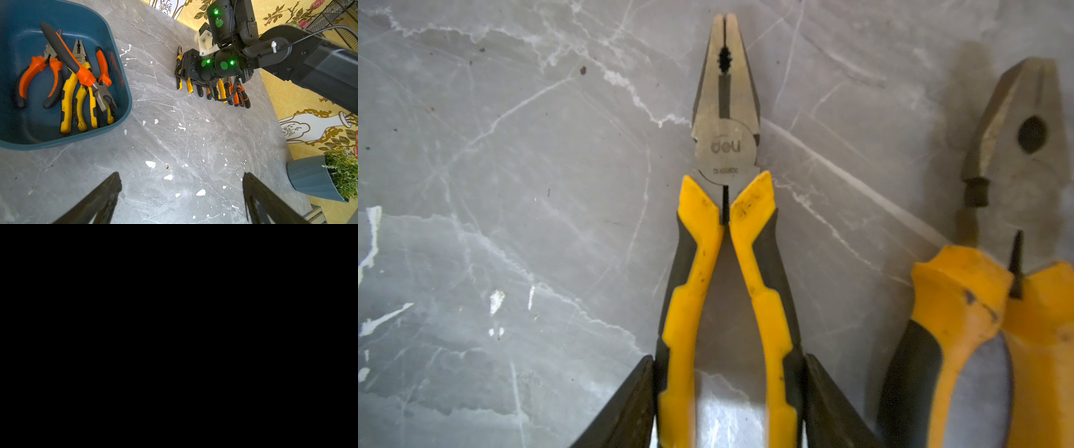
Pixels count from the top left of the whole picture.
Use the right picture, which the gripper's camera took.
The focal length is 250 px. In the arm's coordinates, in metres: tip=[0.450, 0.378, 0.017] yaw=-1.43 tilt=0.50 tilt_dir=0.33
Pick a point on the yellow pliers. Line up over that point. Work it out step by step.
Yellow pliers: pixel (726, 147)
Where the gripper would land: (726, 361)
Gap right in the picture ≈ 0.002 m
Gap up in the picture ≈ 0.076 m
Picture right, in the arm's axes = (cos(yaw), sin(yaw)) = (cos(-1.43), sin(-1.43)) = (0.140, -0.990)
Picture up, in the arm's axes = (-sin(yaw), cos(yaw)) = (0.990, 0.140)
Move = gap right × picture right + gap up × picture up = 0.002 × (0.140, -0.990) + 0.076 × (0.990, 0.140) = (0.076, 0.009) m
Goal = tip + move = (0.450, 0.378) + (0.076, 0.009) = (0.526, 0.387) m
Distance to move = √(0.076² + 0.009²) = 0.077 m
Lined up to begin with (within 0.02 m)? 0.077 ≥ 0.02, so no
